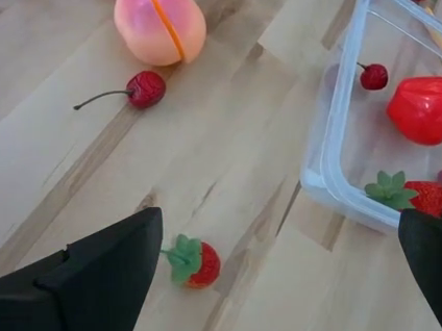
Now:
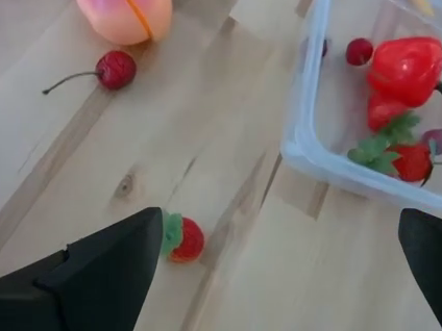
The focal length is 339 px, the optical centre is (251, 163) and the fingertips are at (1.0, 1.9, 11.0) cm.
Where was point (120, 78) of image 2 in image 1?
[149, 98]
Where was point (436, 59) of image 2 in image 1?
out of view
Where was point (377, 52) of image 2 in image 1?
[399, 88]
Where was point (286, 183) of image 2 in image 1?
[303, 213]
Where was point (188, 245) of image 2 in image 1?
[204, 271]
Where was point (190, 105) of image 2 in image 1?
[214, 129]
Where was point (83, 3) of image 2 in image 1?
[121, 23]
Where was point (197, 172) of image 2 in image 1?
[217, 196]
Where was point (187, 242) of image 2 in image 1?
[204, 268]
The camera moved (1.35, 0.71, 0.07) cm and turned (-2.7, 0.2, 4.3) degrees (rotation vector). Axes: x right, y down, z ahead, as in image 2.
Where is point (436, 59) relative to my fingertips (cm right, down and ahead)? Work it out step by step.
Same point in image 1: out of view, so can't triangulate
Depth by eye ≈ 26.0 cm
Right of the camera ≈ 14.3 cm
Down from the camera ≈ -8.1 cm
Offset = (right, down, depth) − fingertips = (14.3, -8.1, 26.0) − (1.0, 1.9, 11.0) = (13.3, -10.0, 15.0) cm
If I closed now, would that point be between the fingertips? no
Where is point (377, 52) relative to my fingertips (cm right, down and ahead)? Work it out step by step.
Same point in image 1: (399, 88)
Lens distortion: small
Corrected for the turn = (399, 88) rotated by (2.7, -0.2, -4.3) degrees = (393, 60)
Shift in x = 393 − 377 = 16 px
Pixels from centre = 393 − 251 = 142 px
Depth = (focal length × move right − pixels from centre × move ahead) ÷ shift = (339 × 1.35 − 142 × 0.07) ÷ 16 = (457.65 − 9.94) ÷ 16 = 447.71 ÷ 16 = 28.0 cm
Right of the camera ≈ 10.5 cm
Down from the camera ≈ -9.3 cm
Offset = (right, down, depth) − fingertips = (10.5, -9.3, 28.0) − (1.0, 1.9, 11.0) = (9.5, -11.2, 17.0) cm
If I closed now, would that point be between the fingertips? no
